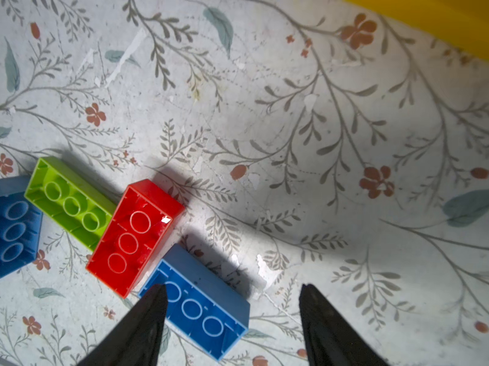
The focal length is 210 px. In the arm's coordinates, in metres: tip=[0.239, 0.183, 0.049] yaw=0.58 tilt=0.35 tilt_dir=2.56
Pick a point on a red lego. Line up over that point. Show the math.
Red lego: at (141, 225)
Where the gripper would land: (246, 251)
Gap right in the image ≈ -0.062 m
Gap up in the image ≈ 0.020 m
Image right, in the arm's axes = (cos(yaw), sin(yaw)) = (cos(0.58), sin(0.58)) = (0.836, 0.548)
Image up, in the arm's axes = (-sin(yaw), cos(yaw)) = (-0.548, 0.836)
Move = gap right * image right + gap up * image up = -0.062 * (0.836, 0.548) + 0.020 * (-0.548, 0.836) = (-0.063, -0.017) m
New position = tip + move = (0.239, 0.183) + (-0.063, -0.017) = (0.176, 0.166) m
Distance to move = sqrt((-0.063)^2 + (-0.017)^2) = 0.065 m
Lined up before moving (within 0.02 m)? 0.065 >= 0.02, so no
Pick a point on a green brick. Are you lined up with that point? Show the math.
Green brick: at (59, 192)
Where the gripper would land: (246, 251)
Gap right in the image ≈ -0.124 m
Gap up in the image ≈ 0.035 m
Image right, in the arm's axes = (cos(yaw), sin(yaw)) = (cos(0.58), sin(0.58)) = (0.836, 0.548)
Image up, in the arm's axes = (-sin(yaw), cos(yaw)) = (-0.548, 0.836)
Move = gap right * image right + gap up * image up = -0.124 * (0.836, 0.548) + 0.035 * (-0.548, 0.836) = (-0.123, -0.039) m
New position = tip + move = (0.239, 0.183) + (-0.123, -0.039) = (0.116, 0.144) m
Distance to move = sqrt((-0.123)^2 + (-0.039)^2) = 0.129 m
Lined up (within 0.02 m)? 0.129 >= 0.02, so no
